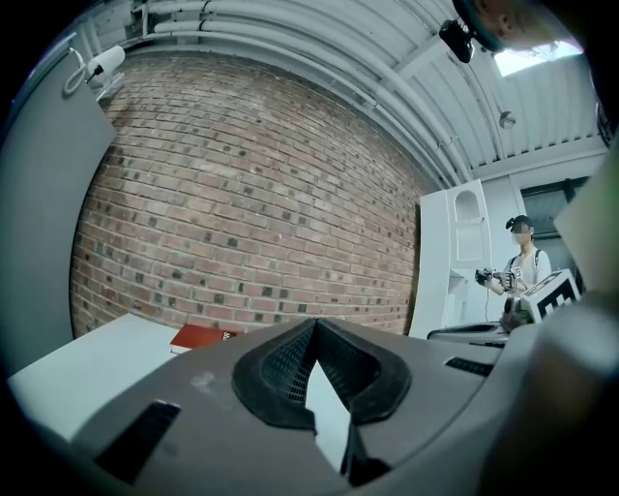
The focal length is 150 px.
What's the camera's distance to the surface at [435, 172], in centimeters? ~154 cm
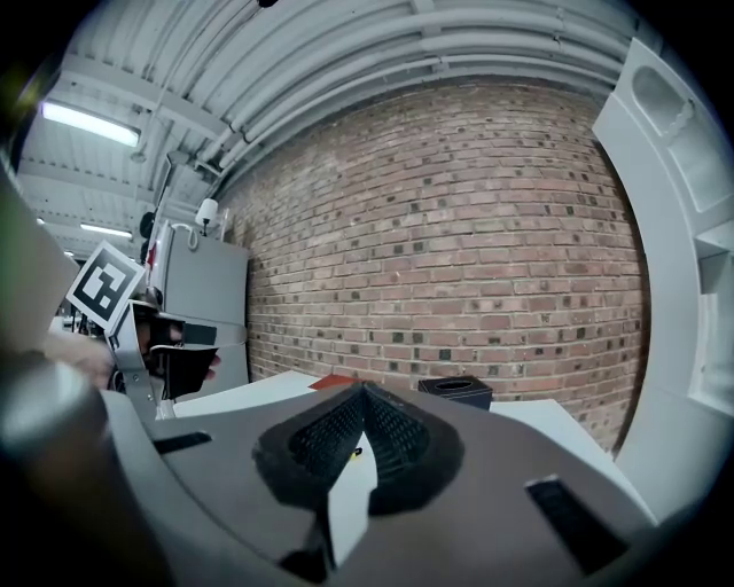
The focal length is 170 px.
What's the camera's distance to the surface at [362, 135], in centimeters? ~77 cm
